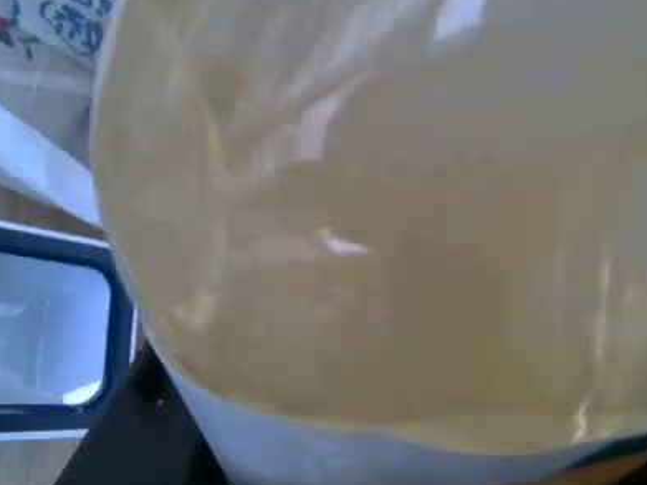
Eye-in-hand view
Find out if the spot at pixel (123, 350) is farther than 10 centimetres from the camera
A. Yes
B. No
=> A
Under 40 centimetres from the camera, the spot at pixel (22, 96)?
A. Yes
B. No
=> A
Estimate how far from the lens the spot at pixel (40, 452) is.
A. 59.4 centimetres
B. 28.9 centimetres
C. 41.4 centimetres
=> B
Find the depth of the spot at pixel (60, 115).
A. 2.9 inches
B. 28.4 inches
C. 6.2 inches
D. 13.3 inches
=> D
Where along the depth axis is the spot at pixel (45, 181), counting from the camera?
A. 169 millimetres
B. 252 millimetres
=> B
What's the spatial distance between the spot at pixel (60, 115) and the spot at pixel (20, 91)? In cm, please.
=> 2.4 centimetres
